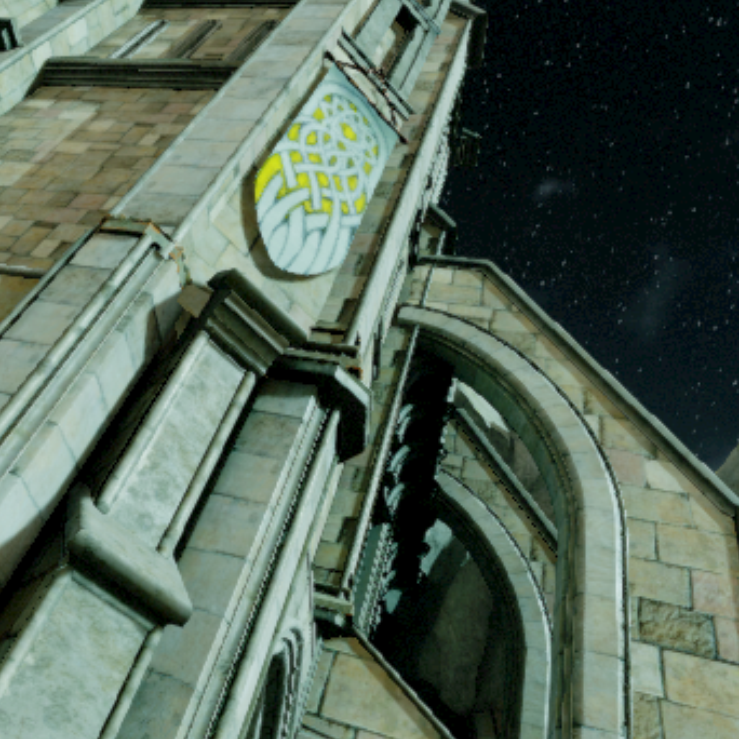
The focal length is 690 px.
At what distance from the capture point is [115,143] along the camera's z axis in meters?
8.43

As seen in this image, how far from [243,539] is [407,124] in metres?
7.48

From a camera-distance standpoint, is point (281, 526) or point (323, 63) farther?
point (323, 63)

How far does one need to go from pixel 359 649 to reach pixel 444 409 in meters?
6.50

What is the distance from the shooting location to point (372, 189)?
8.73 meters

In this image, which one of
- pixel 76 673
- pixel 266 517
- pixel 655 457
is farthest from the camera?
pixel 655 457

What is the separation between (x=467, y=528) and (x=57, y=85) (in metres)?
11.5

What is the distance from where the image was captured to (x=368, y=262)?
7.78 meters

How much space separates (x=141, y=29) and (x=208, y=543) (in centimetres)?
1027

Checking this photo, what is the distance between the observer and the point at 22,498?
3.80m

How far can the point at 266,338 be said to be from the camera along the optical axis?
18.0ft

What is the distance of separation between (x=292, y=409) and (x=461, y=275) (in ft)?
32.5

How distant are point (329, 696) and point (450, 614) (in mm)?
11075

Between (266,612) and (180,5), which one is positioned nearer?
(266,612)

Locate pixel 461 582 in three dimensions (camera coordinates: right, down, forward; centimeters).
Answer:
(242, 593, 1918)

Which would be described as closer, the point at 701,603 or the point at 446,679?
the point at 701,603

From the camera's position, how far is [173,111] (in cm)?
915

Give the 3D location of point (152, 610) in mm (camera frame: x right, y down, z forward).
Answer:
(-1208, 1342, 3573)

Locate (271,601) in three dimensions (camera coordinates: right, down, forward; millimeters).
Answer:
(-685, 1609, 4569)

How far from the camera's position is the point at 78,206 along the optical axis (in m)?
7.25

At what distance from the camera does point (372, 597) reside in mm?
14139

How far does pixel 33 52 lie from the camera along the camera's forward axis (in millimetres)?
9717

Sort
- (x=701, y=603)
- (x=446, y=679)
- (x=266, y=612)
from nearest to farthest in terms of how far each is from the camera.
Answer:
(x=266, y=612), (x=701, y=603), (x=446, y=679)
